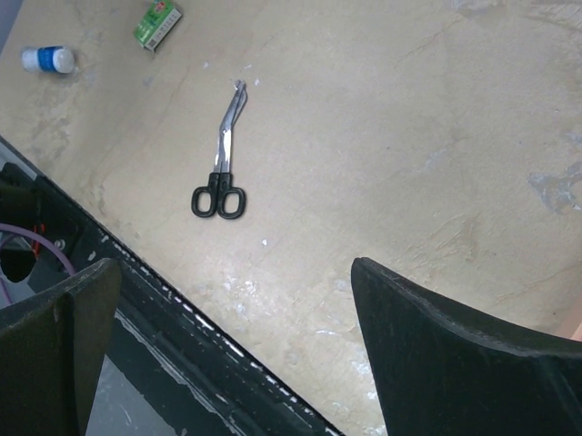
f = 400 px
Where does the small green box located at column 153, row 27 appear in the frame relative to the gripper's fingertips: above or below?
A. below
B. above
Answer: B
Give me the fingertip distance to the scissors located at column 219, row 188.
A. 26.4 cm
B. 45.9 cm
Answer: A
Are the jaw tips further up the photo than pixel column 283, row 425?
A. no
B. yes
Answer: B
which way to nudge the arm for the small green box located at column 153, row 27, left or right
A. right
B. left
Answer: B
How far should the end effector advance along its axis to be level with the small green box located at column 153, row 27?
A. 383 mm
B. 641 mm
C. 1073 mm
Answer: A
